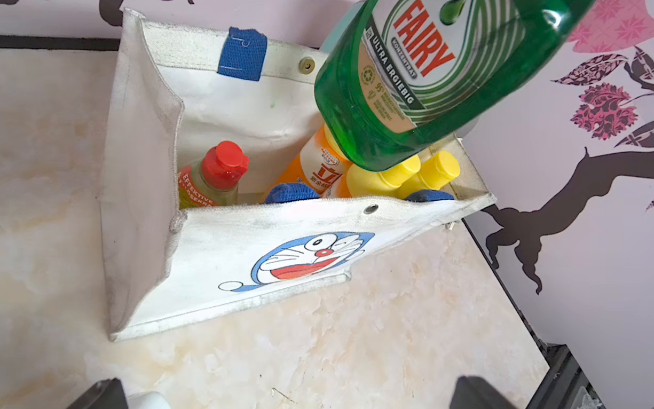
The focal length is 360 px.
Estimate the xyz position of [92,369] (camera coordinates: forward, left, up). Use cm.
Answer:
(30.9, 21.7, -14.2)

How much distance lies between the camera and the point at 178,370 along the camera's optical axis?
1.154 ft

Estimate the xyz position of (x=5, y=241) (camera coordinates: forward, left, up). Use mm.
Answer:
(306, 305, -33)

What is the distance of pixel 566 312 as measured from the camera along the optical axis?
2.563 feet

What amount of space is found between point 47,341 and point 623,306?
0.89 metres

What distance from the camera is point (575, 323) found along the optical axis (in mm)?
775

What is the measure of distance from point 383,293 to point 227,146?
15.18 inches

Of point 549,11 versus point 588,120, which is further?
point 588,120

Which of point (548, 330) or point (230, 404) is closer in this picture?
point (230, 404)

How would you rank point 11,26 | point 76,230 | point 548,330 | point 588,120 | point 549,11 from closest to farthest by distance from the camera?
point 549,11, point 76,230, point 11,26, point 588,120, point 548,330

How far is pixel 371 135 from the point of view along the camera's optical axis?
9.47 inches

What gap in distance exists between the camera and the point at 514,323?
727 mm

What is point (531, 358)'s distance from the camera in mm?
710

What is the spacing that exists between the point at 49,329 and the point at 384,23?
363mm

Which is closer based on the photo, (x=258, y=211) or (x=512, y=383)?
(x=258, y=211)

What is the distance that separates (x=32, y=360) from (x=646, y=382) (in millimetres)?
947

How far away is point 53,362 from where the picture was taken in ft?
0.96

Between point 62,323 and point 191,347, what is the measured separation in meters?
0.12

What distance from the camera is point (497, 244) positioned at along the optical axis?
839mm

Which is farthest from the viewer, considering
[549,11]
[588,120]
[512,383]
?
[588,120]

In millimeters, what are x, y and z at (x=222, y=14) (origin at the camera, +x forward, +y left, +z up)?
(583, 179, 301)

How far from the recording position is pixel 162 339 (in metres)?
0.35

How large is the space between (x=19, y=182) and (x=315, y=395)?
39.2cm
